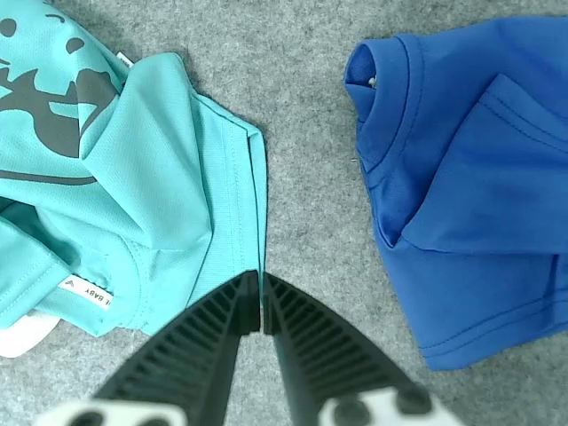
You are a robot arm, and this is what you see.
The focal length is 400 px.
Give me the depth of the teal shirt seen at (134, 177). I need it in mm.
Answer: Maybe 211 mm.
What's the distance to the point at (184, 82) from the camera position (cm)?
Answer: Estimated at 22.5 cm.
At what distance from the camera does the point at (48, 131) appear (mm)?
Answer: Roughly 214 mm.
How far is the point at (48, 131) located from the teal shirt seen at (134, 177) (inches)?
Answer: roughly 2.1 in
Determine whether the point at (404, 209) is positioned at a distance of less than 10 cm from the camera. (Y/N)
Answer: N
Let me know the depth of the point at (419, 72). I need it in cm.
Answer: It's roughly 19.8 cm from the lens.
